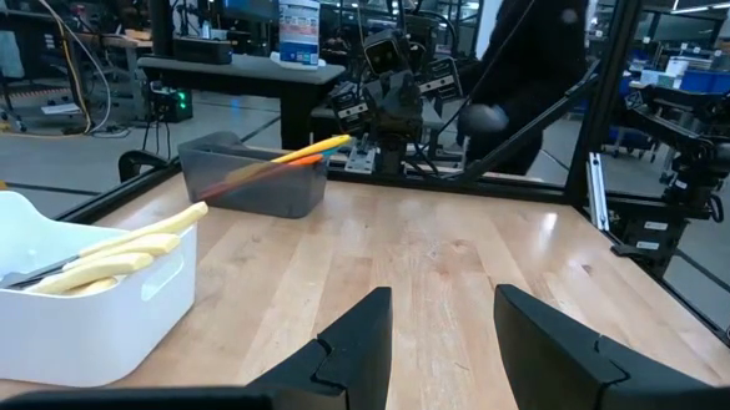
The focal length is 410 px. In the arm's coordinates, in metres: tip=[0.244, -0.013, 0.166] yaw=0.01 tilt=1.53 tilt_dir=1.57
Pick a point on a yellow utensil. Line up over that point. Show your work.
Yellow utensil: at (122, 263)
Spot straight below the gripper: below the image
Gap right in the image ~ -0.178 m
Gap up in the image ~ 0.130 m
Image right, in the arm's axes = (cos(yaw), sin(yaw)) = (cos(0.01), sin(0.01)) = (1.000, 0.010)
Image up, in the arm's axes = (-sin(yaw), cos(yaw)) = (-0.010, 1.000)
Move = gap right * image right + gap up * image up = -0.178 * (1.000, 0.010) + 0.130 * (-0.010, 1.000) = (-0.179, 0.128) m
New position = tip + move = (0.244, -0.013) + (-0.179, 0.128) = (0.065, 0.115) m
Length of the move = sqrt((-0.179)**2 + 0.128**2) = 0.220 m
Already lined up (within 0.02 m)? 0.220 >= 0.02, so no
